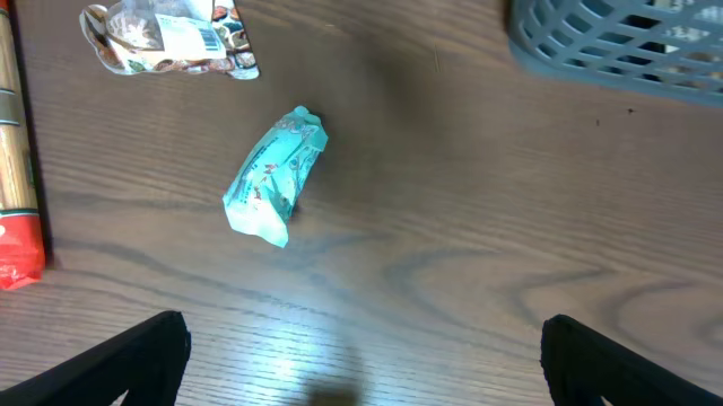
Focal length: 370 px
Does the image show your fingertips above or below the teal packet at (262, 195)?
Below

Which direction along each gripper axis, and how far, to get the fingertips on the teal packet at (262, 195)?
Left 0.076 m; down 0.045 m; forward 0.182 m

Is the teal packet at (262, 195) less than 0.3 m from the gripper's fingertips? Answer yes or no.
Yes

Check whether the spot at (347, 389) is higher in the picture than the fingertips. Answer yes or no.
No

